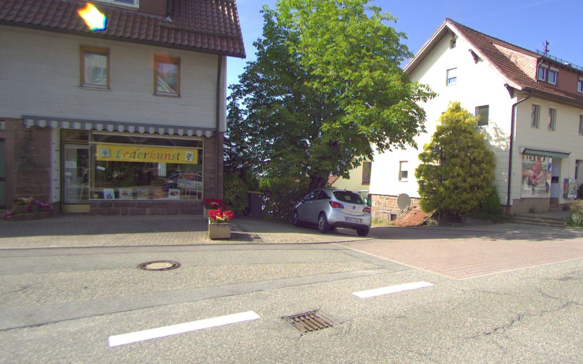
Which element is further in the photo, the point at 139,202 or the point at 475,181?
the point at 475,181

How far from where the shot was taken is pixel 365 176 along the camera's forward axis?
31.5 meters

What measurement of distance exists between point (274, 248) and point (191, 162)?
6.12 metres

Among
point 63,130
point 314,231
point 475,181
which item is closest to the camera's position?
point 314,231

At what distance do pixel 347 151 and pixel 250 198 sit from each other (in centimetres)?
446

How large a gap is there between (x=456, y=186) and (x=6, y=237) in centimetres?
1762

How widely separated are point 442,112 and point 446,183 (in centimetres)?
383

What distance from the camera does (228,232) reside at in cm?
920

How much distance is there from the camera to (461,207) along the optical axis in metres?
18.0

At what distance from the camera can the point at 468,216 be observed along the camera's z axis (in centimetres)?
1775

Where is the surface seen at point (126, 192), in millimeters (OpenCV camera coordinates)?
(-5578, 349, 12623)

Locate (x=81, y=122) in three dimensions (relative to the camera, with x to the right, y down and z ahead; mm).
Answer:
(-6361, -1747, 11479)

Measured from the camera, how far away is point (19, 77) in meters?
11.3

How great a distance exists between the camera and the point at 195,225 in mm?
10189

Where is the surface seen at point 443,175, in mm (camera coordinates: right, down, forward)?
(8763, -382, 20250)

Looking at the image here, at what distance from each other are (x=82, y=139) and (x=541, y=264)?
13.4 meters

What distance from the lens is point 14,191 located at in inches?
444

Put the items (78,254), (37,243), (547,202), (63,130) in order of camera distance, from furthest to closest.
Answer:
(547,202), (63,130), (37,243), (78,254)

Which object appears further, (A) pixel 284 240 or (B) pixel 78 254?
(A) pixel 284 240

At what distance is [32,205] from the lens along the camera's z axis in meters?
11.2

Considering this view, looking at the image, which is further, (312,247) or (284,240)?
(284,240)

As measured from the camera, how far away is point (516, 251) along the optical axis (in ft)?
26.4

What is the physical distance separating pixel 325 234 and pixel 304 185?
7172mm
